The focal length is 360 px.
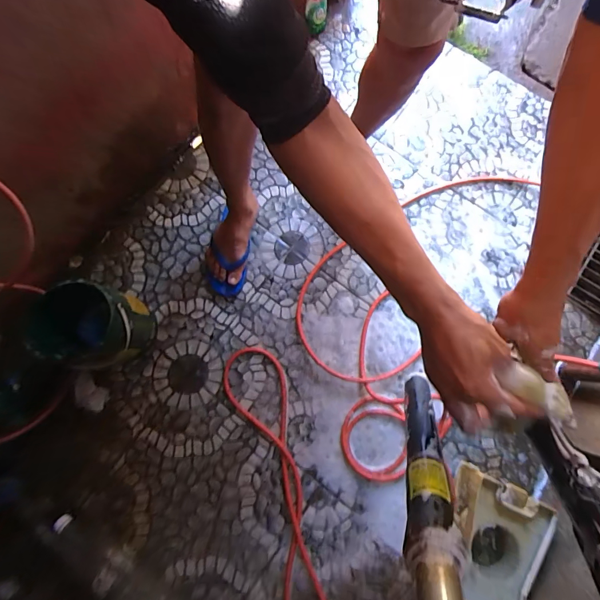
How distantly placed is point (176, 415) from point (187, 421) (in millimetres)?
29

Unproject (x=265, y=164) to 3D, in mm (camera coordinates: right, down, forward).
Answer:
(-97, -389, 1020)

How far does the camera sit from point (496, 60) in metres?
1.022

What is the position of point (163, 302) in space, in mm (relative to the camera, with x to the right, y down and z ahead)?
(-343, 1, 969)

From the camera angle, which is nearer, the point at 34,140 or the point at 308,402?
the point at 34,140

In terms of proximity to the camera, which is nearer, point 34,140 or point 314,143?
point 314,143

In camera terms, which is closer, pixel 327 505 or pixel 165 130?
pixel 327 505

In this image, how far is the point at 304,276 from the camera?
0.957 meters

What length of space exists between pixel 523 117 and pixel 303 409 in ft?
3.358

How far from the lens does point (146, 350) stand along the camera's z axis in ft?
3.093

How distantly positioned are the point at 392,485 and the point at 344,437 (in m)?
0.150

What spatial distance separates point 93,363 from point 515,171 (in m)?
1.136

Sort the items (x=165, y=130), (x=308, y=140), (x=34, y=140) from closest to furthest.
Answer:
1. (x=308, y=140)
2. (x=34, y=140)
3. (x=165, y=130)

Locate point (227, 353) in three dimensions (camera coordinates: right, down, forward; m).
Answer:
(-0.174, 0.128, 0.934)

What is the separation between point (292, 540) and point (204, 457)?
26.7cm

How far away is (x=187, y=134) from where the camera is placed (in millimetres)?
1024

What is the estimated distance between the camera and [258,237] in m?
0.989

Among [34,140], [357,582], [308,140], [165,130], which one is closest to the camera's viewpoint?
[308,140]

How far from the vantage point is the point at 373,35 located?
3.637ft

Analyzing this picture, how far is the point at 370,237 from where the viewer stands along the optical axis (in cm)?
35.5

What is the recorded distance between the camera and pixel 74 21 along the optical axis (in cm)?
61.2

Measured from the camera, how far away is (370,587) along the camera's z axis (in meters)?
0.826

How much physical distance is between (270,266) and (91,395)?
514 millimetres
